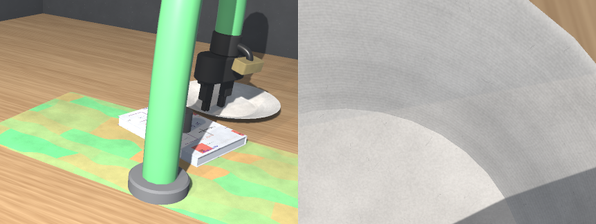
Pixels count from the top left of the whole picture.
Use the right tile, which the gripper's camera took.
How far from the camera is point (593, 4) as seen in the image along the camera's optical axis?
0.101 metres

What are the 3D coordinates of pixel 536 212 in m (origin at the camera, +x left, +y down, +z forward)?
(-0.034, 0.039, 0.098)

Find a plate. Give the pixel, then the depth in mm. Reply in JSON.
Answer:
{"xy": [399, 143], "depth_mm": 106}

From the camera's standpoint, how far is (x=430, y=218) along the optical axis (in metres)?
0.105

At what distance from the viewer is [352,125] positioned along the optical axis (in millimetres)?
107

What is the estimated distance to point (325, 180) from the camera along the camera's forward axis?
109 millimetres

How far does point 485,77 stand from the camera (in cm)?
9.3

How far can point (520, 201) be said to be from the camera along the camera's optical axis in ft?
0.328

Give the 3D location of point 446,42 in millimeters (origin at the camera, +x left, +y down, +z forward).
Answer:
(0, -21, 92)

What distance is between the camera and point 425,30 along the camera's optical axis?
9.2cm

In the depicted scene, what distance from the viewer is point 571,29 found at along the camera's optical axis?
10.2 centimetres
